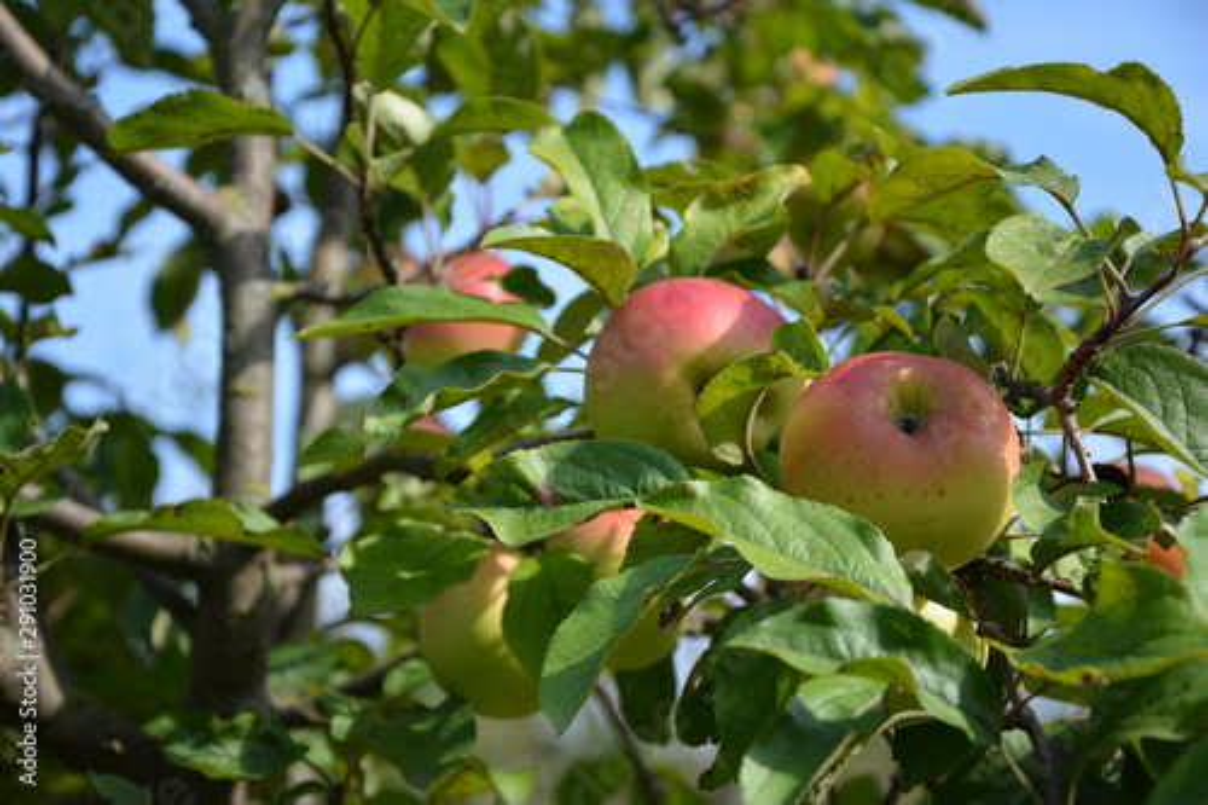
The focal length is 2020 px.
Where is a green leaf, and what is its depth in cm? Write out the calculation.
Location: (883, 656)
Opposite edges: (752, 624), (996, 697)
Apparent span = sqrt((996 - 752)^2 + (697 - 624)^2) = 255 px
Physical span: about 7.3 cm
Depth = focal length * physical span / apparent span = 2020 * 7.3 / 255 = 57.8 cm
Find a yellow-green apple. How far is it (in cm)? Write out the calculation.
Location: (907, 450)
Opposite edges: (796, 404), (1011, 499)
Apparent span = sqrt((1011 - 796)^2 + (499 - 404)^2) = 235 px
Physical span: about 7.6 cm
Depth = focal length * physical span / apparent span = 2020 * 7.6 / 235 = 65.3 cm
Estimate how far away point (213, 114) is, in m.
0.875
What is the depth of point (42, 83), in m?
0.972
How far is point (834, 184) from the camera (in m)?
0.925
